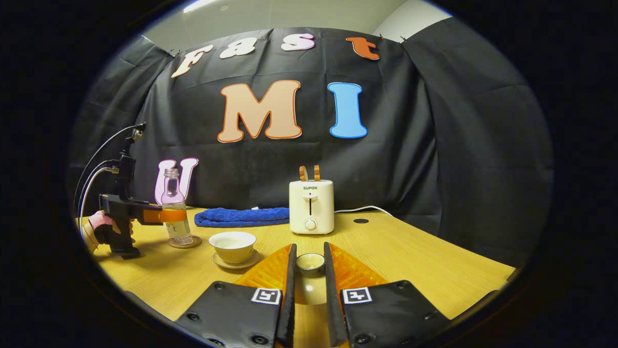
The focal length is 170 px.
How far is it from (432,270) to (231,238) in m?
0.38

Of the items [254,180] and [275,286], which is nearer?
[275,286]

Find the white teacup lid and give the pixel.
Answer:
(309, 263)

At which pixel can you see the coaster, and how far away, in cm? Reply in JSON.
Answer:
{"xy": [195, 241], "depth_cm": 31.1}

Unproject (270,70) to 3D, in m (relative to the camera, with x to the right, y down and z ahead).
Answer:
(-0.208, -0.627, 0.688)

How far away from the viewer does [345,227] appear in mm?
502

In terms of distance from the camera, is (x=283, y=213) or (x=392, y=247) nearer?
(x=392, y=247)

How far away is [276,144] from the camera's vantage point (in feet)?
2.29

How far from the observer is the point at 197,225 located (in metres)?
0.44

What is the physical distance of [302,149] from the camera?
70.3 centimetres

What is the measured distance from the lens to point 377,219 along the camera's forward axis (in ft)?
1.84

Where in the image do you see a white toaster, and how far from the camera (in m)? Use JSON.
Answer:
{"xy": [311, 207], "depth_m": 0.437}

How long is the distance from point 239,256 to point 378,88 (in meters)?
0.94

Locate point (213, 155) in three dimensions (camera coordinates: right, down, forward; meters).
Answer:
(-0.465, -0.102, 0.695)

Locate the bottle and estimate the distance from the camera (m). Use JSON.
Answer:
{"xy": [178, 230], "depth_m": 0.271}

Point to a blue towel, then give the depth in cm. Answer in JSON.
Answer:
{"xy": [243, 216], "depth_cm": 52.1}

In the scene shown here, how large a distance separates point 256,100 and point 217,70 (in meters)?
0.42

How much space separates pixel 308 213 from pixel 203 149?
64.2 centimetres

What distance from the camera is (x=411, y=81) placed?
626mm

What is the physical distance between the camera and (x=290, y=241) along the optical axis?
396mm

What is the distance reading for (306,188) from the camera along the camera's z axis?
0.44 m

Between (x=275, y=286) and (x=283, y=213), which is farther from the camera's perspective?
(x=283, y=213)

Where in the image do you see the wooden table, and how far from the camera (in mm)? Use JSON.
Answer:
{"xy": [423, 257], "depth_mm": 218}
